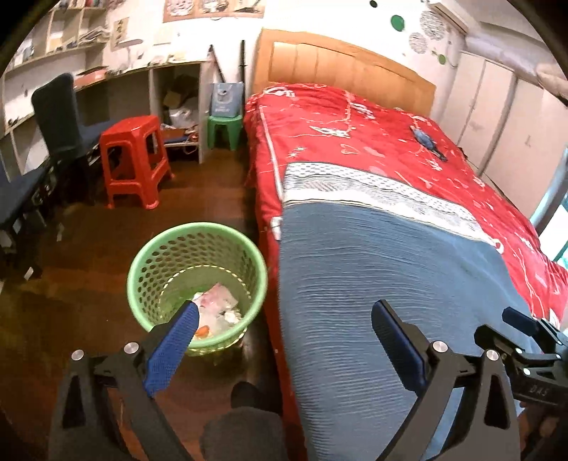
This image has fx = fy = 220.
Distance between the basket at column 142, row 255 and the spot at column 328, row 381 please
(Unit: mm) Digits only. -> 393
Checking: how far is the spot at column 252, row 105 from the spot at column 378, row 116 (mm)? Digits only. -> 891
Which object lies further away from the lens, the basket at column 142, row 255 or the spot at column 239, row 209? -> spot at column 239, row 209
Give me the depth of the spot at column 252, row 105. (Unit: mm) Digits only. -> 1224
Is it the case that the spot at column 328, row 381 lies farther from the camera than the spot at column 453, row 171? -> no
